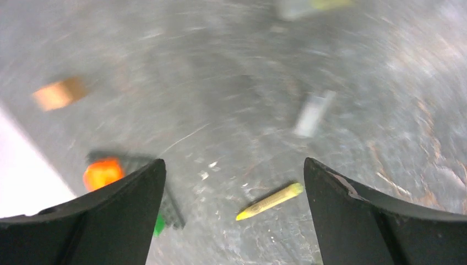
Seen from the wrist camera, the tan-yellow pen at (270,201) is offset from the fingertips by 3.7 centimetres right.
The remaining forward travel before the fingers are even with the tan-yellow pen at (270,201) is 2.3 centimetres.
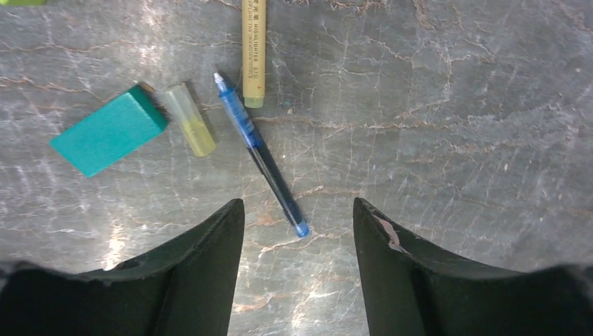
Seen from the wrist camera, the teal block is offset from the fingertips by 9.3 centimetres left.
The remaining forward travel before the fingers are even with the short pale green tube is 4.0 centimetres.
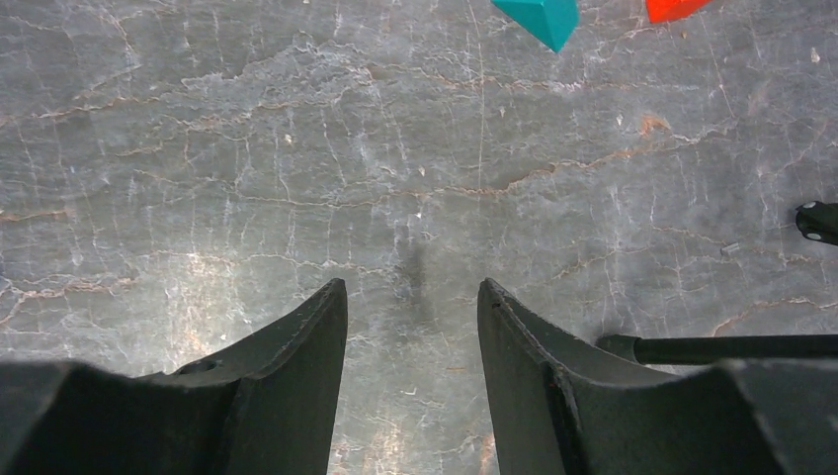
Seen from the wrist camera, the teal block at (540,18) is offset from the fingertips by 6.8 centimetres right.
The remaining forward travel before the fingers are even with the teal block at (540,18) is 15.7 centimetres.
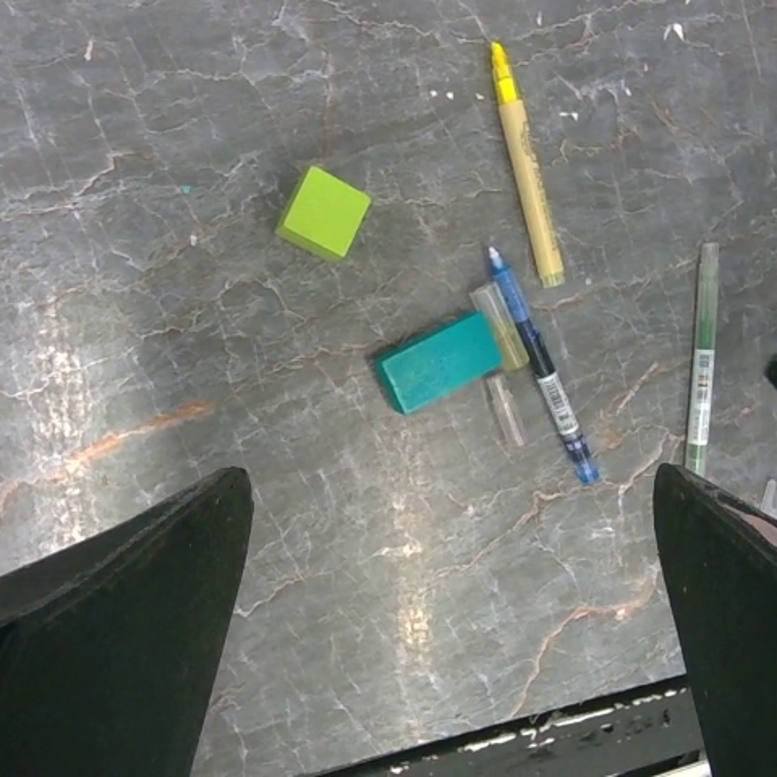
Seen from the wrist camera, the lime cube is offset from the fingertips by 4.6 centimetres left.
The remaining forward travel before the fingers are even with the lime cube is 13.2 centimetres.
